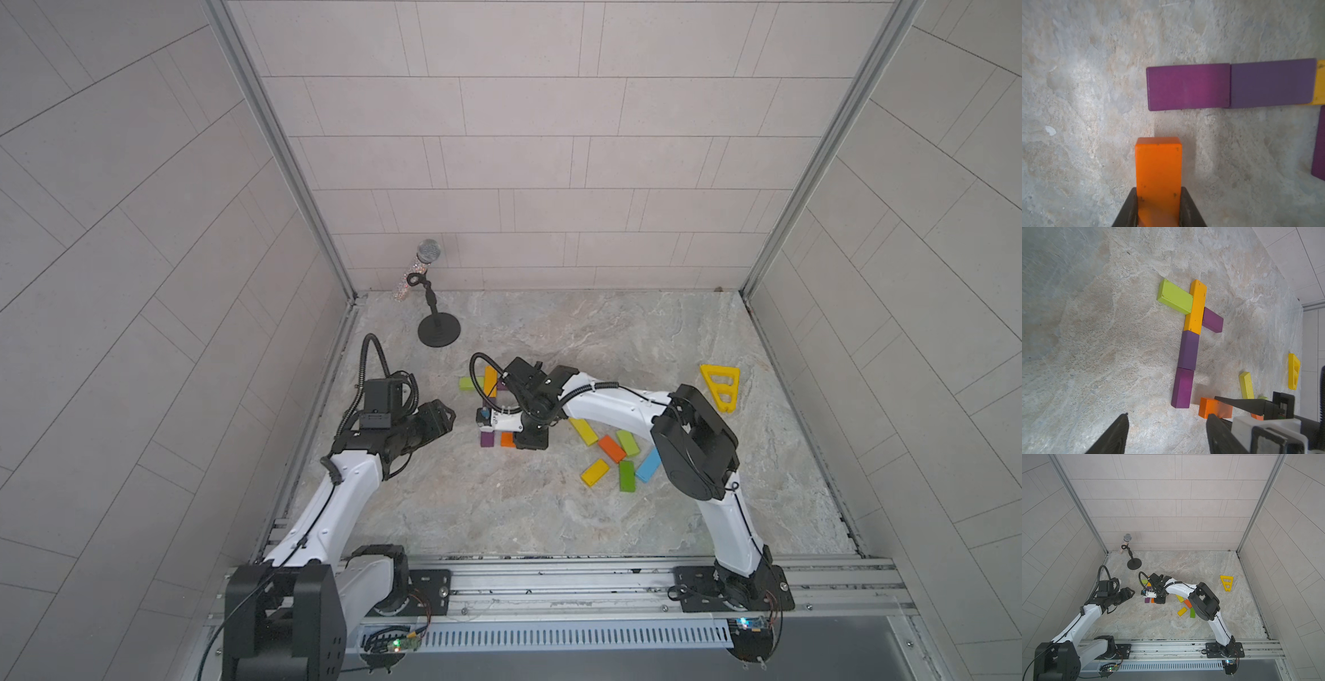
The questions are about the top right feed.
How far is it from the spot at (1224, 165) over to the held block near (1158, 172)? approx. 7.4 cm
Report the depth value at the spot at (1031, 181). approx. 9.8 cm
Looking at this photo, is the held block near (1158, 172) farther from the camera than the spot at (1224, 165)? no
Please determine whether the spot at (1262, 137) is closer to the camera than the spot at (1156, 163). no
